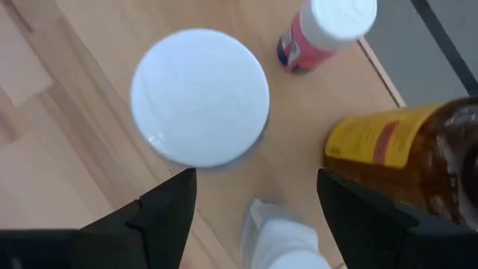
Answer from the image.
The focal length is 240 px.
Tell me whether the white-capped bottle near (312, 43) is above or below the gripper axis in the wrist view, and how far. Answer in inches.
2.2 in up in the tool frame.
Is the white-capped bottle near (312, 43) to the gripper's left or to its right?
Hmm, right.
how far is the white-capped bottle near (312, 43) in front of gripper along the direction its pointing
Answer in inches.
About 2.5 in along the axis.
